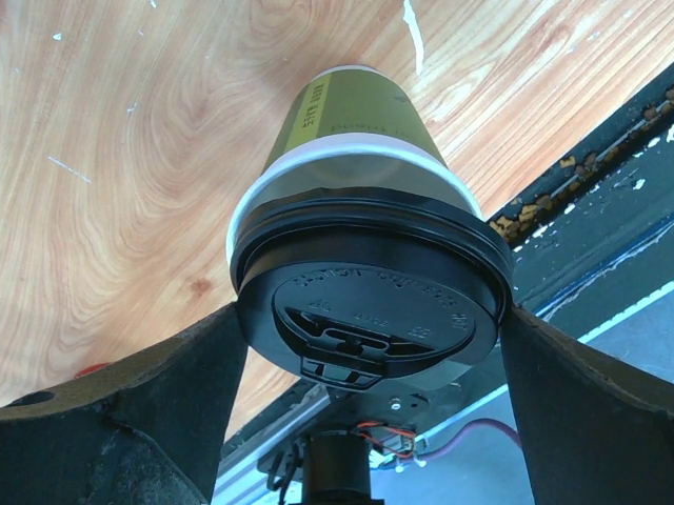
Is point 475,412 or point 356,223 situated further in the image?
point 475,412

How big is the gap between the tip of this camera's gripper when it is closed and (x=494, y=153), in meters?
0.147

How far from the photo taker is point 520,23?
0.206 meters

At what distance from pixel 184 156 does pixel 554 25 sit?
198 mm

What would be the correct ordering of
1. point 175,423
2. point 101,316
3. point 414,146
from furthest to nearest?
point 101,316
point 414,146
point 175,423

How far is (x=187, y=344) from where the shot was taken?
10.5 cm

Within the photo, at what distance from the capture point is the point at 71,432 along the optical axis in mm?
64

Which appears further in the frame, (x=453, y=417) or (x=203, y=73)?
(x=453, y=417)

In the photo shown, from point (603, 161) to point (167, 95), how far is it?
0.247 metres

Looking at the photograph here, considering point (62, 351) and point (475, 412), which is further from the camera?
point (475, 412)

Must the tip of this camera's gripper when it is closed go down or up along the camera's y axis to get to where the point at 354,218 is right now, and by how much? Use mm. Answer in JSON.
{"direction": "up", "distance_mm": 27}

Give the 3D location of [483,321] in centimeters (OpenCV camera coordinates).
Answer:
(3.9, 1.8, 11.7)

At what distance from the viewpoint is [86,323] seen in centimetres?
34.3

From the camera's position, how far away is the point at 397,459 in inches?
19.18

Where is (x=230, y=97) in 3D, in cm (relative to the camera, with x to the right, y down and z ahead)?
(-5.2, -7.7, 23.2)

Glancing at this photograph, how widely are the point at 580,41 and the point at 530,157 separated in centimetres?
6.4

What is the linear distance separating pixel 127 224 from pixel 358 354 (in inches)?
7.90

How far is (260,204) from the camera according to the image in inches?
4.89

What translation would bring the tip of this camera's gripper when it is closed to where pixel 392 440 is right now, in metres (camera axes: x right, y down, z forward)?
(0.044, 0.173, 0.310)

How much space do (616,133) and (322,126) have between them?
193mm

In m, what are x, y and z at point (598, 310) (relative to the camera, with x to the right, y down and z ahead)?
(0.201, 0.045, 0.332)

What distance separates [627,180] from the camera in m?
0.262

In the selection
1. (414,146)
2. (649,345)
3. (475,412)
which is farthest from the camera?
(475,412)

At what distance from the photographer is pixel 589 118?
235 millimetres

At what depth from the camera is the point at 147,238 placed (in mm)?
292

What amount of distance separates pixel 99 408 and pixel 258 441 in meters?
0.439

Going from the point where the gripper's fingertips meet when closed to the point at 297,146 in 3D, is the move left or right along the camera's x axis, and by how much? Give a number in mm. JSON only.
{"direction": "left", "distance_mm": 25}
